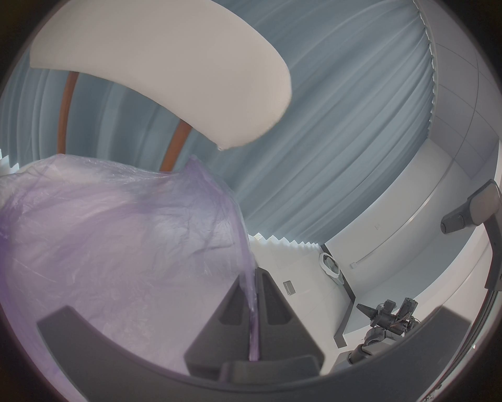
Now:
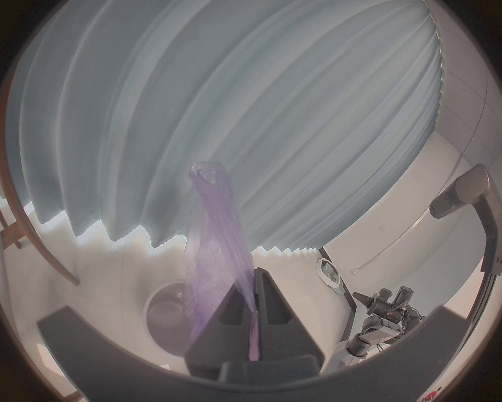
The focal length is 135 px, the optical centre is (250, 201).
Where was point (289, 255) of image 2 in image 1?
[296, 247]
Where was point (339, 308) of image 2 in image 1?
[338, 298]
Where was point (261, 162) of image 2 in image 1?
[282, 172]
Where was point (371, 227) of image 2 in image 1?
[367, 226]
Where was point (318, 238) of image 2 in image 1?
[320, 233]
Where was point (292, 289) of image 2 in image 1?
[298, 273]
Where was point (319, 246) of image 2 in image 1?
[321, 243]
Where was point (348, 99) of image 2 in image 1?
[339, 130]
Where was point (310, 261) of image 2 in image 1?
[313, 255]
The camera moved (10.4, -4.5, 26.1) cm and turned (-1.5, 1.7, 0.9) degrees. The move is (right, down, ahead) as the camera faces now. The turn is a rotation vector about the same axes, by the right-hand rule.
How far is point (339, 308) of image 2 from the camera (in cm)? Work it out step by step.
Same point in image 1: (338, 298)
Lens distortion: too large to triangulate
Estimated depth ≈ 107.3 cm
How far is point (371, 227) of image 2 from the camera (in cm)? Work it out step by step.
Same point in image 1: (367, 226)
Lens distortion: too large to triangulate
Estimated depth ≈ 131.6 cm
